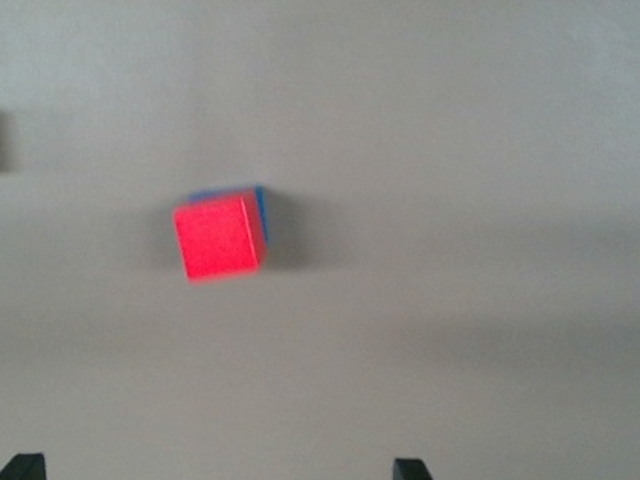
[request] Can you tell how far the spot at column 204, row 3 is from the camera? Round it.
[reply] About 18 inches
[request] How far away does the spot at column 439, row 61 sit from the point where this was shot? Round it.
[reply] About 18 inches
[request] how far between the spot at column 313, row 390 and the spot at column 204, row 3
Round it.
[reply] About 13 inches
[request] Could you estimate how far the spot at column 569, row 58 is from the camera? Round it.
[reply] About 18 inches
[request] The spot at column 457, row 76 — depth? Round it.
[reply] About 18 inches
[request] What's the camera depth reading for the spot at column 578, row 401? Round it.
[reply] About 20 inches
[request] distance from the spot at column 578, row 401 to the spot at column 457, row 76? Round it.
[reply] About 11 inches
